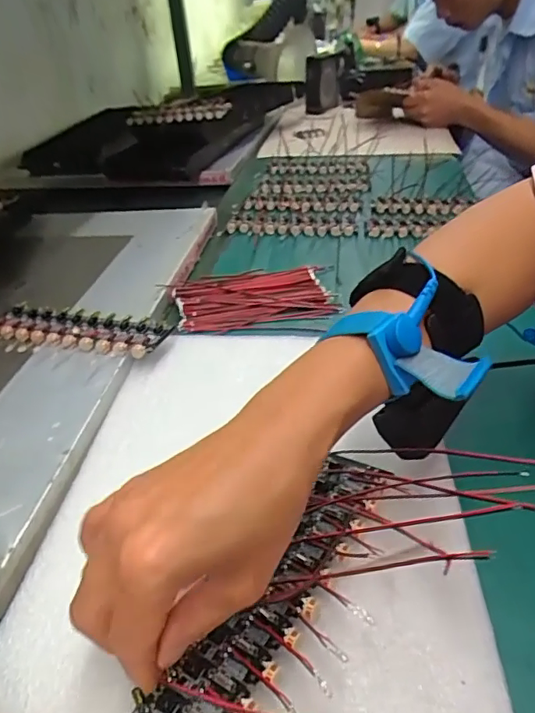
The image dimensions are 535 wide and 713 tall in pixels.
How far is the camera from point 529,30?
97.7 centimetres

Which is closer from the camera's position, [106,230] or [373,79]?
[106,230]

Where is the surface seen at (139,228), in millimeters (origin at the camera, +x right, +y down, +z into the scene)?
(-154, -154, 623)

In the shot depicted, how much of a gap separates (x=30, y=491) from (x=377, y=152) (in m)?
0.762

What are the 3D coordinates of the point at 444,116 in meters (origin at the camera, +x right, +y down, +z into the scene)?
(0.369, -0.501, 1.080)

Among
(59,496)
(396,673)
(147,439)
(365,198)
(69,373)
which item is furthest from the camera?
(365,198)

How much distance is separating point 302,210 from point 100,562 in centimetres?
57.2

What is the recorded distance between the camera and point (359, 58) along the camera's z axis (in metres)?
1.383

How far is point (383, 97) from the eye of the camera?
1093 mm

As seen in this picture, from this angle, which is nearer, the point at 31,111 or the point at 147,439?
the point at 147,439

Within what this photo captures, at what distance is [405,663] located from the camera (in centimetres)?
21.2

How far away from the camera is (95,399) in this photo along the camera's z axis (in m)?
0.357

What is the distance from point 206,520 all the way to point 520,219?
20.9 cm

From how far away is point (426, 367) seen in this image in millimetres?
217

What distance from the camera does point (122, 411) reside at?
0.356 m

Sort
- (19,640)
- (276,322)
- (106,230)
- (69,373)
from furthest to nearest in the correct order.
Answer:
(106,230)
(276,322)
(69,373)
(19,640)

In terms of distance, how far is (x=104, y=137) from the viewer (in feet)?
3.546

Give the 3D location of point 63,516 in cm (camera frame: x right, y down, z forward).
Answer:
(-11.2, 8.8, 28.5)

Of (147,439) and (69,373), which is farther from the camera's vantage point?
(69,373)

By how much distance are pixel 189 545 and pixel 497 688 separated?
138 mm

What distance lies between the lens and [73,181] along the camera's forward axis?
86.6cm

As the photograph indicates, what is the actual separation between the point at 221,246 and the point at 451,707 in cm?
49.2

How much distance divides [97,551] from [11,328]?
30.2 centimetres
